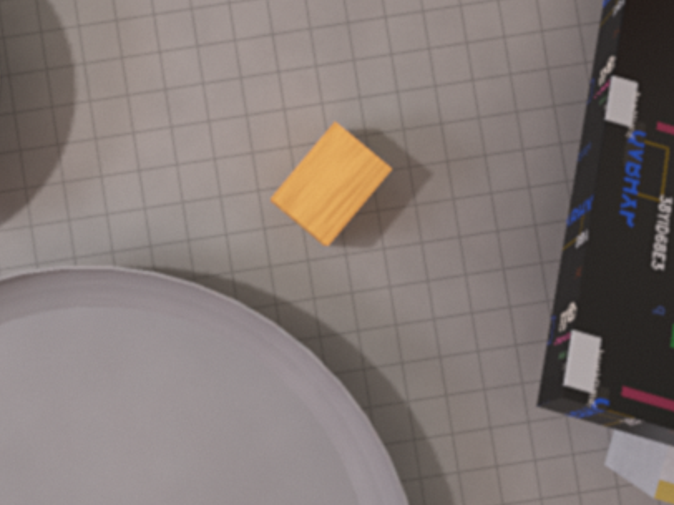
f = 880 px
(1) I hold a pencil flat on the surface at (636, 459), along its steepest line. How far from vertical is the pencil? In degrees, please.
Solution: Approximately 0 degrees
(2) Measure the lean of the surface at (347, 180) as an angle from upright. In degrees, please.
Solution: Approximately 90 degrees
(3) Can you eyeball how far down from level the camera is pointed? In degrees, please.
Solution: Approximately 86 degrees
